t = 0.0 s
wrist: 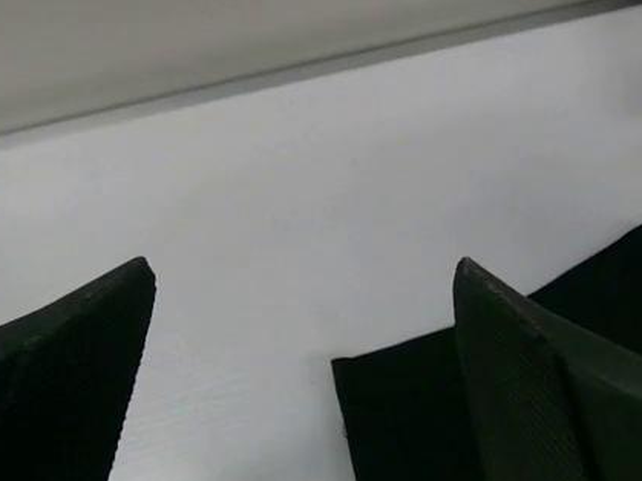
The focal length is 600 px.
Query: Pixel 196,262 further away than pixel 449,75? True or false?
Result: false
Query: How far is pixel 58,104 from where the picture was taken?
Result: Pixel 58,104 sits about 54.5 centimeters away.
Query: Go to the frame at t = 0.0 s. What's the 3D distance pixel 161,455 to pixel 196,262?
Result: Roughly 15.1 centimeters in a straight line.
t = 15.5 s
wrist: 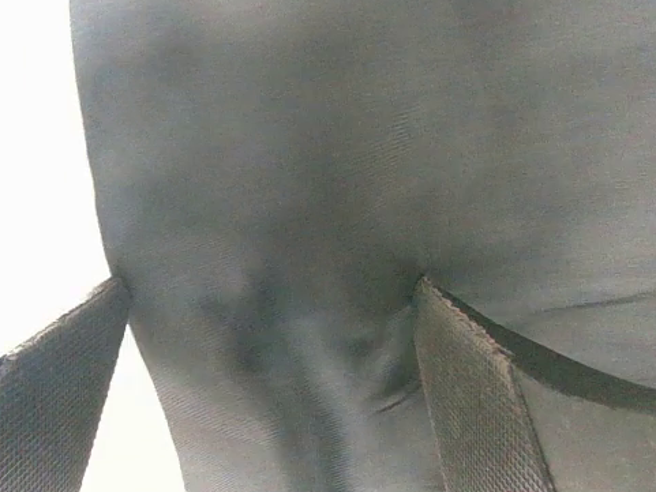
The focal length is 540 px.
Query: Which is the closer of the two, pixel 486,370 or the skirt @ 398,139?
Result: Pixel 486,370 sits closer.
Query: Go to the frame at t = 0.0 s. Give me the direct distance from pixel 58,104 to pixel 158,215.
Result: Somewhere around 14.5 centimeters.
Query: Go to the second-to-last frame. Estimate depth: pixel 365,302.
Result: Close to 51.1 centimeters.
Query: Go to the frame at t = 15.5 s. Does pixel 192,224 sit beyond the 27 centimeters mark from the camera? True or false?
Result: false
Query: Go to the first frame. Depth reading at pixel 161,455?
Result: Roughly 44.8 centimeters from the viewpoint.
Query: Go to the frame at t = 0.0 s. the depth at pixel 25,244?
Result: The camera is 49.9 centimeters from pixel 25,244.
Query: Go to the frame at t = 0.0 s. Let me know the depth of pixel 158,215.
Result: It's 52.2 centimeters away.
